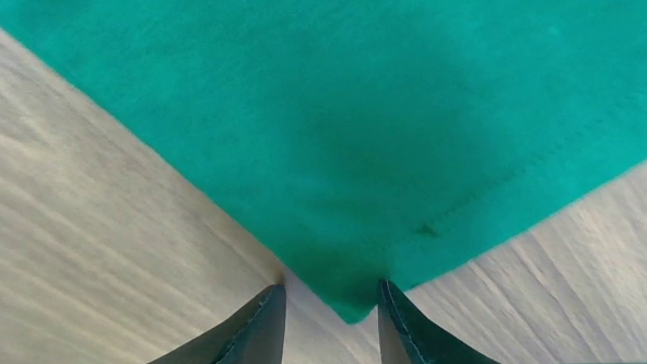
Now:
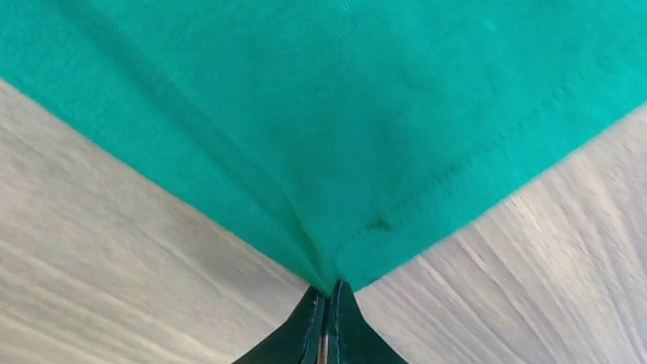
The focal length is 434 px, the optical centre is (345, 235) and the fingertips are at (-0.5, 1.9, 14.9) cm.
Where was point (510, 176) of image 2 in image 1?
[567, 187]
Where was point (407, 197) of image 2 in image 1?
[455, 204]
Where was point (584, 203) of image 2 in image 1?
out of view
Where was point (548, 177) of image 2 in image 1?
[617, 189]
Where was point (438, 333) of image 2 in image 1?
[490, 347]
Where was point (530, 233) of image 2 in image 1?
[595, 248]
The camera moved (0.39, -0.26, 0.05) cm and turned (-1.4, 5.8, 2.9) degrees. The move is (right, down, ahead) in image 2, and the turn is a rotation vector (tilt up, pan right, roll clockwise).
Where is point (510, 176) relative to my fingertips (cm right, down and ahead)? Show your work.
Same point in image 1: (567, 187)
Lens distortion: small
With the camera's turn undone = (567, 187) rotated by (1.4, -5.8, -2.9) degrees = (512, 169)
Parallax in y = 169 - 176 = -7 px, too small to triangulate
Estimated depth ~ 13.9 cm
Right of the camera = (x - centre x) * depth / focal length = (510 - 345) * 13.9 / 434 = 5.3 cm
Down from the camera = (y - centre y) * depth / focal length = (176 - 235) * 13.9 / 434 = -1.9 cm
From the fingertips = (right, down, depth) - fingertips = (5.3, -1.9, 13.9) - (-0.5, 1.9, 14.9) = (5.8, -3.8, -1.0) cm
Between the fingers? no
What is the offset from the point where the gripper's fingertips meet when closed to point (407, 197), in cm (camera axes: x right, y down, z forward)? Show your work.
Same point in image 1: (455, 204)
Lens distortion: small
With the camera's turn undone = (455, 204) rotated by (1.4, -5.8, -2.9) degrees = (408, 190)
Parallax in y = 190 - 197 = -7 px, too small to triangulate
Estimated depth ~ 13.9 cm
Right of the camera = (x - centre x) * depth / focal length = (407 - 345) * 13.9 / 434 = 2.0 cm
Down from the camera = (y - centre y) * depth / focal length = (197 - 235) * 13.9 / 434 = -1.2 cm
From the fingertips = (right, down, depth) - fingertips = (2.0, -1.2, 13.9) - (-0.5, 1.9, 14.9) = (2.5, -3.1, -1.0) cm
Between the fingers? no
